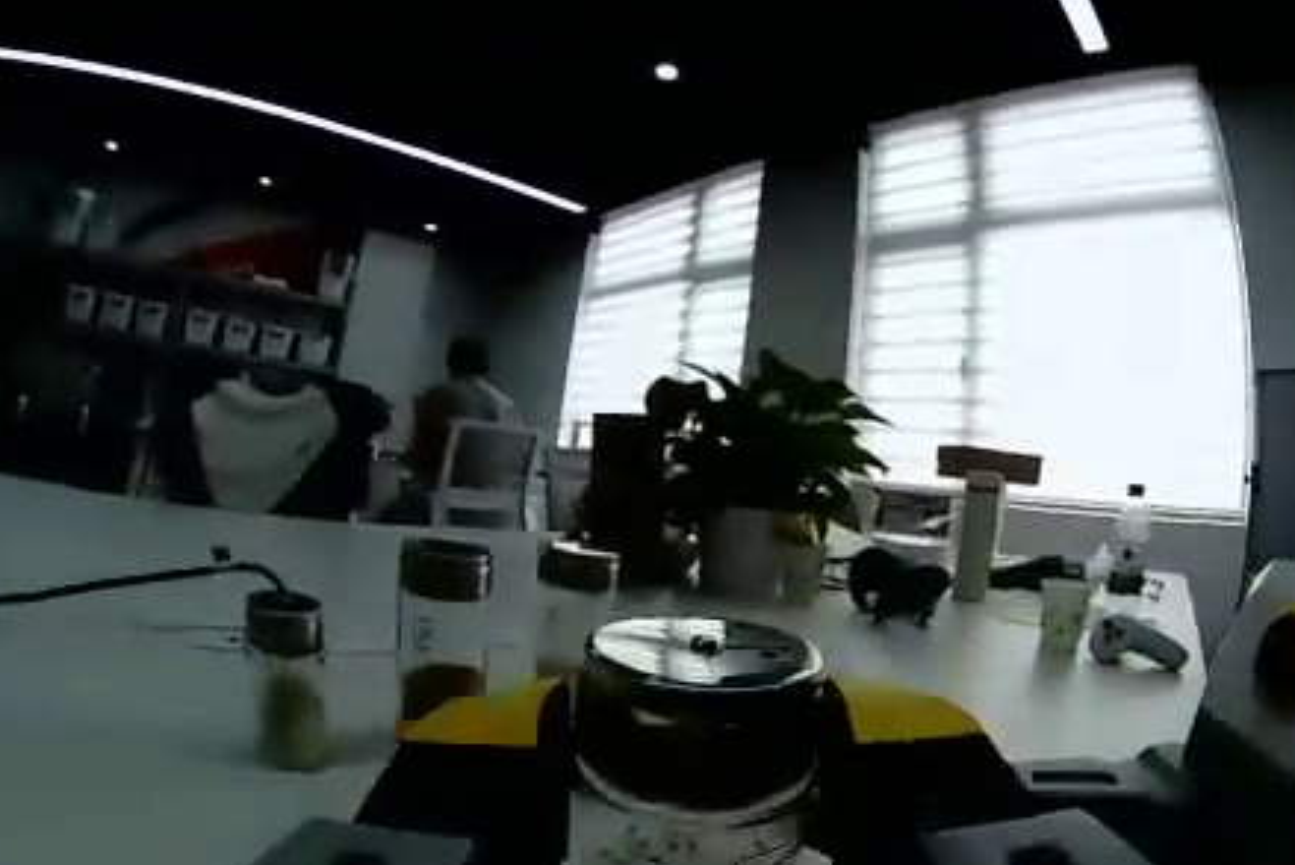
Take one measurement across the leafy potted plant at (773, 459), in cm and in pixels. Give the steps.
Physical size ~ 33.0 cm
Edges: (765, 352), (782, 567)
Apparent size = sqrt((782 - 765)**2 + (567 - 352)**2) = 216 px
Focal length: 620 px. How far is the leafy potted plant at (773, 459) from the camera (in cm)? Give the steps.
Depth = focal length * physical size / apparent size = 620 * 33.0 / 216 = 94.7 cm
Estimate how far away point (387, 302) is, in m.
4.654
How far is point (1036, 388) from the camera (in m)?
2.090
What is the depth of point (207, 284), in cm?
355.1
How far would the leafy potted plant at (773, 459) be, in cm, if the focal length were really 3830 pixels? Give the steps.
Depth = focal length * physical size / apparent size = 3830 * 33.0 / 216 = 585.1 cm
